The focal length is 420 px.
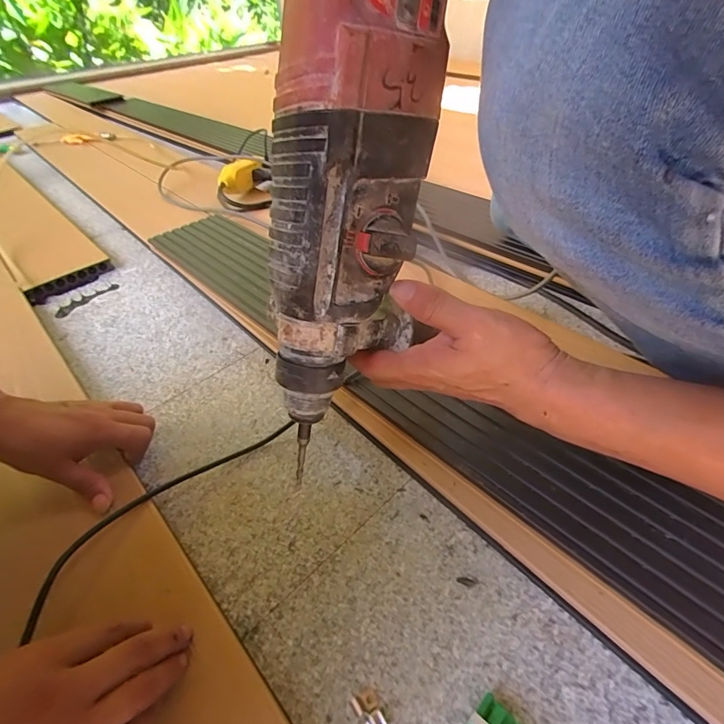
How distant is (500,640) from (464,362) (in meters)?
0.230

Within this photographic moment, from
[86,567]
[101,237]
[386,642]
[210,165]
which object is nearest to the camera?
[386,642]

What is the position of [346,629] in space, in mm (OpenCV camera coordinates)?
(-12, 215, 334)

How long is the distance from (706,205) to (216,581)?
16.33 inches

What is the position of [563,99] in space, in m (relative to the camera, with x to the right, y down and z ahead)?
(0.072, -0.093, 0.148)

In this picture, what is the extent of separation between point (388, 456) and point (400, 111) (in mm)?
326

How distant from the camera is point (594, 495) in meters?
0.356

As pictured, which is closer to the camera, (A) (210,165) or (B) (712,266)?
(B) (712,266)

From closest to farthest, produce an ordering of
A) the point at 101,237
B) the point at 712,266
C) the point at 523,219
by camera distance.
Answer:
1. the point at 712,266
2. the point at 523,219
3. the point at 101,237

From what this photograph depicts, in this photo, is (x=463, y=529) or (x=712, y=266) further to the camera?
(x=463, y=529)

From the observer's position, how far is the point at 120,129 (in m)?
1.827

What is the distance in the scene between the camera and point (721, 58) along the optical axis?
0.413 feet

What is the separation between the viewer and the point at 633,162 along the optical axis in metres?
0.137

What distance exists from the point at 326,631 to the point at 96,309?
64.6cm

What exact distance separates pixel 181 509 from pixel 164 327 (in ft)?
1.092

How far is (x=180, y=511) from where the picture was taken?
1.383ft

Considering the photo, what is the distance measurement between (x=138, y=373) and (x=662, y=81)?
614 mm

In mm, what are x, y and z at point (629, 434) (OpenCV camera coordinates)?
(149, 40, 231)

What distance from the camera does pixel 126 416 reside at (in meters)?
0.438

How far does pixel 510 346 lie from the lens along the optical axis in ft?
0.822

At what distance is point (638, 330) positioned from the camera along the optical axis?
254 millimetres

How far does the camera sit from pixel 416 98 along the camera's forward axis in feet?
0.748
